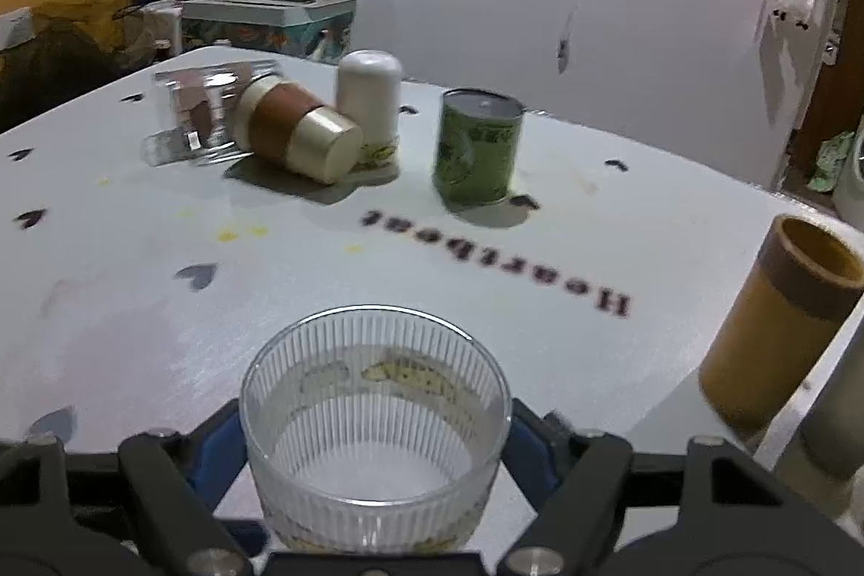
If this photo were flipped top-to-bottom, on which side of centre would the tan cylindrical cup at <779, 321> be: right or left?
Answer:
right
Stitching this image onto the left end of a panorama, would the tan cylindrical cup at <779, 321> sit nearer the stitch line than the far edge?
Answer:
yes
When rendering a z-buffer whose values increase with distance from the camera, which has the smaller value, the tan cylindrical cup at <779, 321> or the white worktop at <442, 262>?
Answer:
the tan cylindrical cup
